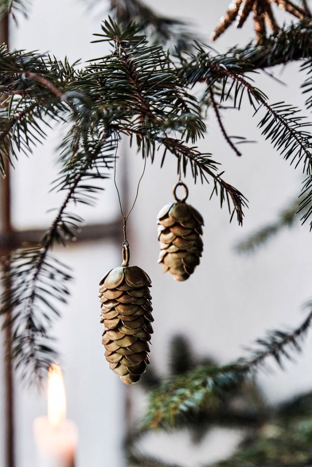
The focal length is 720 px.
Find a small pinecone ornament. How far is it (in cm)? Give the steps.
Pixel: (127, 319)
Opposite edges: (124, 245), (128, 384)
Apparent size = sqrt((128 - 124)^2 + (384 - 245)^2) = 139 px
True size: about 8.5 cm
Depth = focal length * true size / apparent size = 720 * 8.5 / 139 = 44.0 cm
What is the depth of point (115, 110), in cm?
39.9
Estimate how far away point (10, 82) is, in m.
0.417
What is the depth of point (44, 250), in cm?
49.5
